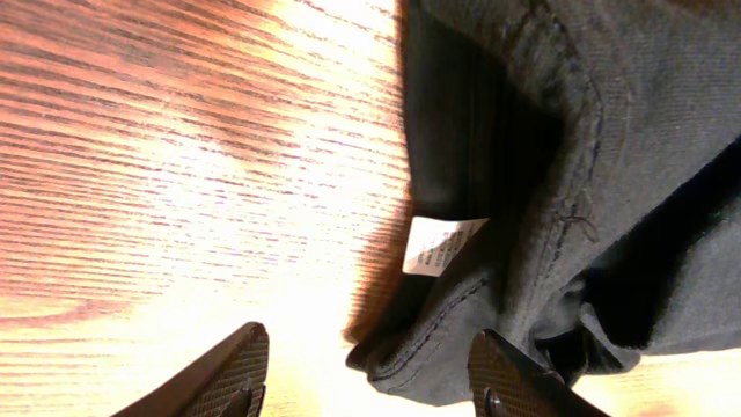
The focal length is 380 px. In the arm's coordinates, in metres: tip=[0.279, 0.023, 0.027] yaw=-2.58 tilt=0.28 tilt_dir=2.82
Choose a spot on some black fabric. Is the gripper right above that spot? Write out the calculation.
Black fabric: pixel (572, 105)
Spot straight below the gripper: (348, 238)
Gap right in the image: about 0.057 m
Gap up in the image: about 0.048 m
Image right, in the arm's axes = (cos(yaw), sin(yaw)) = (cos(-2.58), sin(-2.58)) = (-0.846, -0.533)
Image up, in the arm's axes = (-sin(yaw), cos(yaw)) = (0.533, -0.846)
Move = gap right * image right + gap up * image up = 0.057 * (-0.846, -0.533) + 0.048 * (0.533, -0.846) = (-0.023, -0.071) m
New position = tip + move = (0.279, 0.023) + (-0.023, -0.071) = (0.256, -0.048) m
Distance to move = sqrt((-0.023)^2 + (-0.071)^2) = 0.075 m
Lined up (within 0.02 m)? 0.075 >= 0.02, so no
